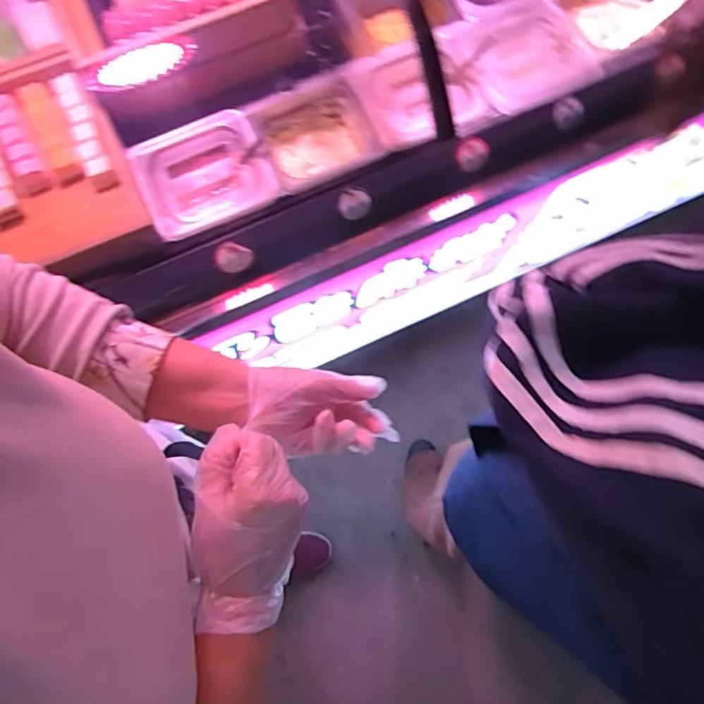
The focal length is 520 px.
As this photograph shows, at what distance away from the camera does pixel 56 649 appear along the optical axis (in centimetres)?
24.6

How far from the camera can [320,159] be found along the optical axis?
0.840 meters

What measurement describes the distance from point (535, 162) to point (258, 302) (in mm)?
487

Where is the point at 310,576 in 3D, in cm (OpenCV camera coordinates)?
(-11.8, 63.1, 146.3)

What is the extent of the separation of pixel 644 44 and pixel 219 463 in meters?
0.938

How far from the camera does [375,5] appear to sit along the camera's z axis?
0.912m

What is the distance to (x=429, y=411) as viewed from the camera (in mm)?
1545

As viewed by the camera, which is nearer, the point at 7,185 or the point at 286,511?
the point at 286,511

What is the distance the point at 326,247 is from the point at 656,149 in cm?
65.1

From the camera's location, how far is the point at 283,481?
0.374 metres

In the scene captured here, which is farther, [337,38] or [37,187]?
[337,38]

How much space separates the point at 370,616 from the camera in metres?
1.555

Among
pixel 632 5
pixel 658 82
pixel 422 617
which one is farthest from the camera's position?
pixel 422 617

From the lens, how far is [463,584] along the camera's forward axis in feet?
4.820

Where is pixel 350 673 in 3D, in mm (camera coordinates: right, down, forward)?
(-5, 964, 1562)

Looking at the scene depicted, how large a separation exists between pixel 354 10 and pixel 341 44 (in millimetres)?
53

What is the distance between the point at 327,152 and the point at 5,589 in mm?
758

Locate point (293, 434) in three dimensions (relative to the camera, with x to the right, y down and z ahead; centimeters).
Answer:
(-5.3, 7.5, 47.3)

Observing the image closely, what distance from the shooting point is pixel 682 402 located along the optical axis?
0.689 feet

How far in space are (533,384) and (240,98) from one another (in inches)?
28.19

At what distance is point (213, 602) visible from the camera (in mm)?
355

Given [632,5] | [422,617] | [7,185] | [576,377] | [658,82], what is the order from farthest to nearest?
[422,617] → [632,5] → [658,82] → [7,185] → [576,377]

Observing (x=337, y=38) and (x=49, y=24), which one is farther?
(x=337, y=38)
